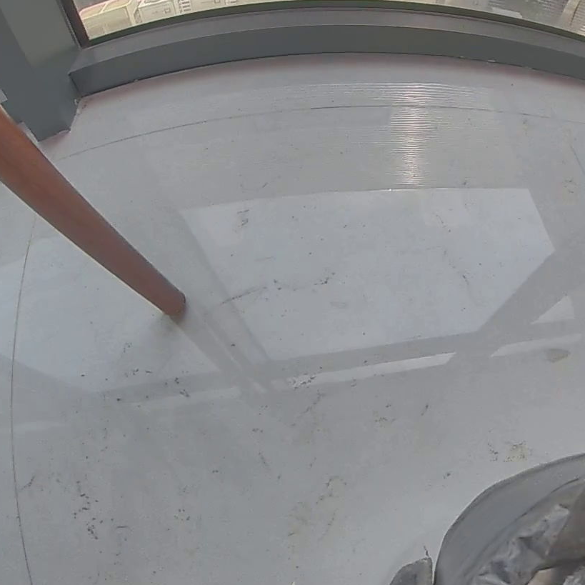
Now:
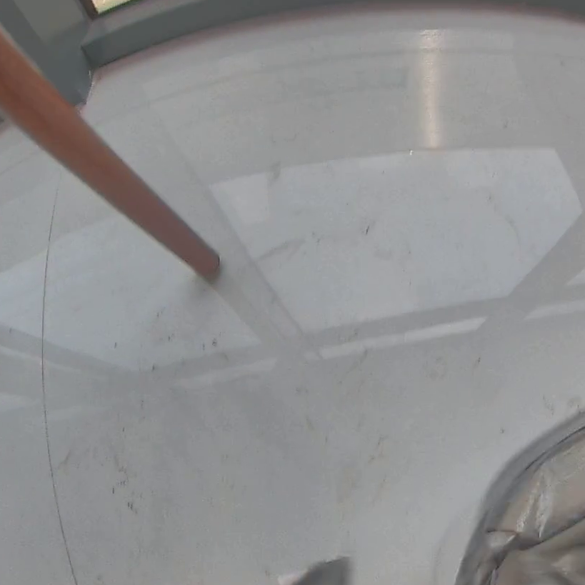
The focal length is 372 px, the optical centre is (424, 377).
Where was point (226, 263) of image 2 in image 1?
[192, 307]
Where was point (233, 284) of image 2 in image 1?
[198, 325]
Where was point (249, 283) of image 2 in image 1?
[213, 325]
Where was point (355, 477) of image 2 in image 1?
[305, 514]
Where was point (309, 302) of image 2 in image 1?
[269, 346]
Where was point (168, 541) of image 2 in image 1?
[125, 566]
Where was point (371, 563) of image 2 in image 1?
out of view
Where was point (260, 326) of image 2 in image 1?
[222, 366]
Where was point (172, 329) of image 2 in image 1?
[139, 363]
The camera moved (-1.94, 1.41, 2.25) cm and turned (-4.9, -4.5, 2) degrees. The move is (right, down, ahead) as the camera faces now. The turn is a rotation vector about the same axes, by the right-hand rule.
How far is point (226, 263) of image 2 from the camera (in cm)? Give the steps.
In image 1: (192, 307)
Lens distortion: too large to triangulate
Depth ≈ 33.5 cm
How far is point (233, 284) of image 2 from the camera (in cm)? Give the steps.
In image 1: (198, 325)
Lens distortion: too large to triangulate
Depth ≈ 33.3 cm
